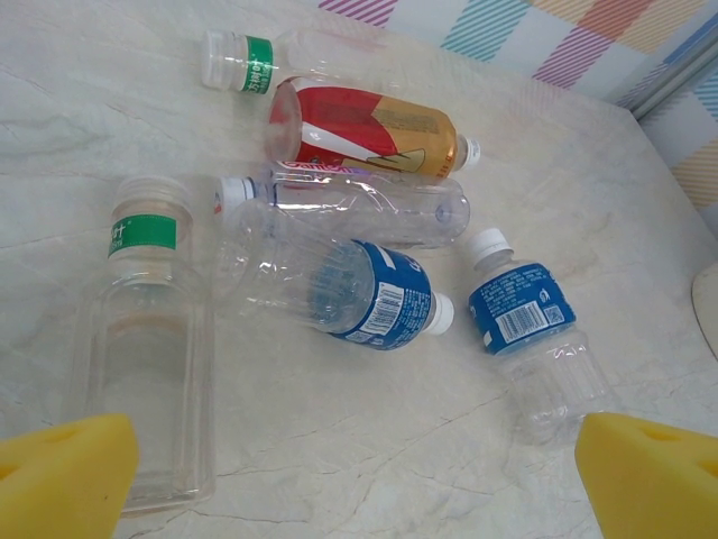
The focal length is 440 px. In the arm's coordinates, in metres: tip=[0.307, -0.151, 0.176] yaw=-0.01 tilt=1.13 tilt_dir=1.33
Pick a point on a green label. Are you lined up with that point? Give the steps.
Green label: at (148, 233)
Where the gripper would land if lowered straight down: (211, 518)
Error right in the picture ≈ -0.061 m
Error up in the picture ≈ 0.114 m
Picture right, in the arm's axes = (cos(yaw), sin(yaw)) = (cos(-0.01), sin(-0.01)) = (1.000, -0.010)
Picture up, in the arm's axes = (-sin(yaw), cos(yaw)) = (0.010, 1.000)
Move = error right × picture right + error up × picture up = -0.061 × (1.000, -0.010) + 0.114 × (0.010, 1.000) = (-0.060, 0.115) m
New position = tip + move = (0.307, -0.151) + (-0.060, 0.115) = (0.247, -0.036) m
Distance to move = √((-0.060)² + 0.115²) = 0.130 m
Lined up (within 0.02 m)? 0.130 ≥ 0.02, so no
